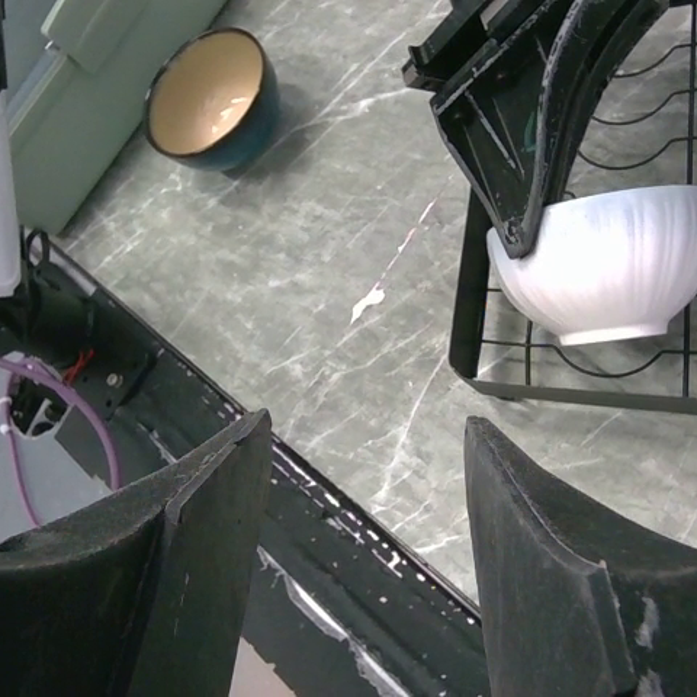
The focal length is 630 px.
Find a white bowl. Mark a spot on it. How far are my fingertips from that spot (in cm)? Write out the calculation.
Where the fingertips would meet: at (364, 425), depth ≈ 14.9 cm
White bowl: at (614, 272), depth ≈ 28.4 cm
Forward = object depth - fingertip depth = 28.4 - 14.9 = 13.5 cm
Right of the fingertips ≈ 10.8 cm
Down from the fingertips ≈ -5.2 cm
Straight-line distance = √(forward² + right² + down²) = √(13.5² + 10.8² + (-5.2)²) = 18.1 cm
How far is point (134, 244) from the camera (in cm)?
59.8
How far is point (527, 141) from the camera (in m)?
0.282
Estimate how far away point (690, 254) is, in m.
0.285
